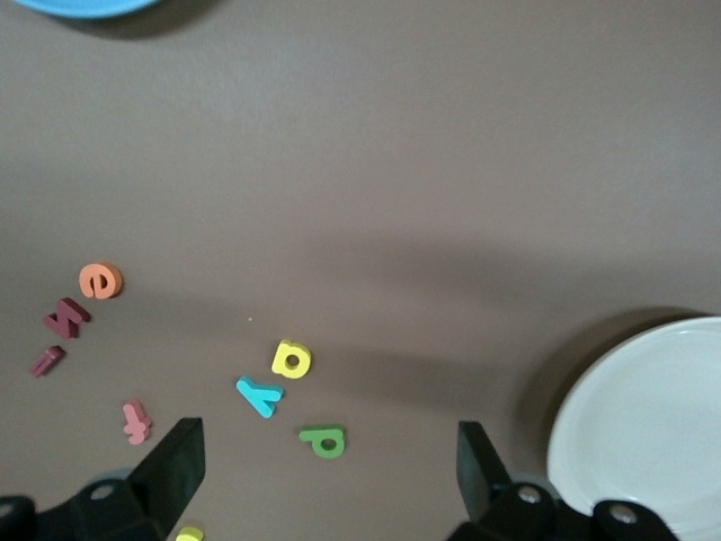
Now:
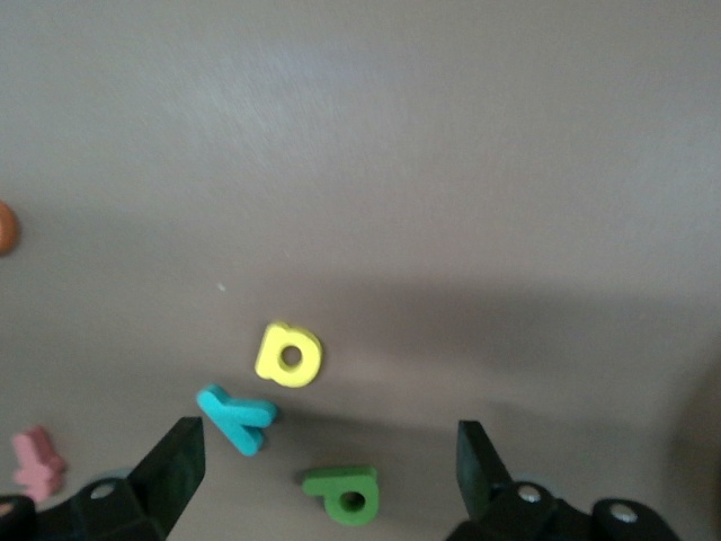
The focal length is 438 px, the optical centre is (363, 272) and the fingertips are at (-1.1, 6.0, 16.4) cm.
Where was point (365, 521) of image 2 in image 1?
[336, 455]
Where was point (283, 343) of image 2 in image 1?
[287, 353]
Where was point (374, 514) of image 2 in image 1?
[342, 451]
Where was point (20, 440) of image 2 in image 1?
[126, 407]
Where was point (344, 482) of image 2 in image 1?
[324, 433]
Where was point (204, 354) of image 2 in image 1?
[240, 358]
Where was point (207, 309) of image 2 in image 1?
[242, 332]
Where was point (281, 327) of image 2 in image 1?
[286, 344]
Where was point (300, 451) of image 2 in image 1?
[298, 414]
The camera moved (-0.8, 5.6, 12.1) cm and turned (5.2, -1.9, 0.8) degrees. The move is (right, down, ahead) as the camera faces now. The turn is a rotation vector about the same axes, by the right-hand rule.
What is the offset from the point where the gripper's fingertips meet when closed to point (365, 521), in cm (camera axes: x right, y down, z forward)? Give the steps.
Same point in image 1: (336, 455)
Lens distortion: small, but there's too little parallax to triangulate reliably
Depth ≈ 19.2 cm
Right of the camera = (x - centre x) · depth / focal length = (365 - 363) · 19.2 / 438 = 0.1 cm
Down from the camera = (y - centre y) · depth / focal length = (521 - 272) · 19.2 / 438 = 10.9 cm
Offset = (right, down, depth) - fingertips = (0.1, 10.9, 19.2) - (-1.1, 6.0, 16.4) = (1.2, 4.9, 2.8) cm
Would the fingertips close on that exact spot? no
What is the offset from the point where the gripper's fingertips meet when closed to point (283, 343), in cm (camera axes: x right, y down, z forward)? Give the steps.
Same point in image 1: (287, 353)
Lens distortion: small
Without the rotation = (287, 353) rotated by (-5.2, 1.9, -0.8) degrees = (302, 395)
Disparity in y = 395 - 343 = 52 px
Pixels from centre = 395 - 272 = 123 px
Depth = (focal length · move down - pixels from centre · move ahead) / disparity = (438 · 5.6 - 123 · 12.1) / 52 = (2452.8 - 1488.3) / 52 = 964.5 / 52 = 18.5 cm
Right of the camera = (x - centre x) · depth / focal length = (283 - 363) · 18.5 / 438 = -3.4 cm
Down from the camera = (y - centre y) · depth / focal length = (343 - 272) · 18.5 / 438 = 3.0 cm
Offset = (right, down, depth) - fingertips = (-3.4, 3.0, 18.5) - (-1.1, 6.0, 16.4) = (-2.3, -3.0, 2.1) cm
Would the fingertips close on that exact spot? no
